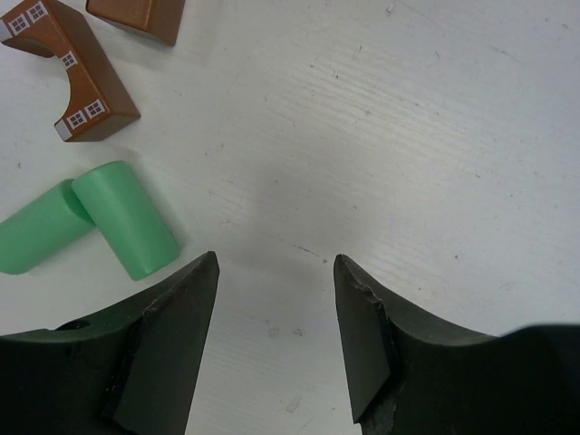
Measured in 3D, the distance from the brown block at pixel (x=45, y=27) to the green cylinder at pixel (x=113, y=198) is 80 millimeters.
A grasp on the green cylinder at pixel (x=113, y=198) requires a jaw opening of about 29 millimeters.
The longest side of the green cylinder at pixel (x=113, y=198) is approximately 59 millimeters.
